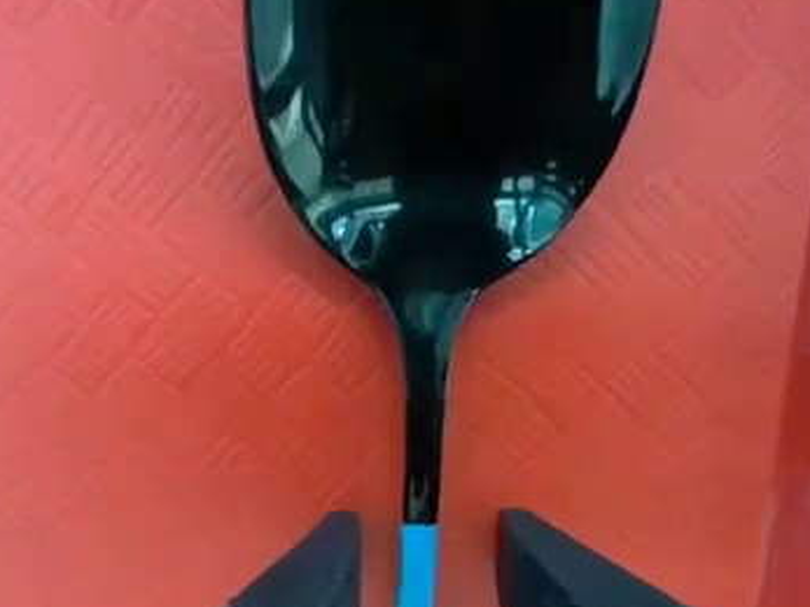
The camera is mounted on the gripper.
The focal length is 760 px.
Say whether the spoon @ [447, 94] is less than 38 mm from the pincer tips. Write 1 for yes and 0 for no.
0

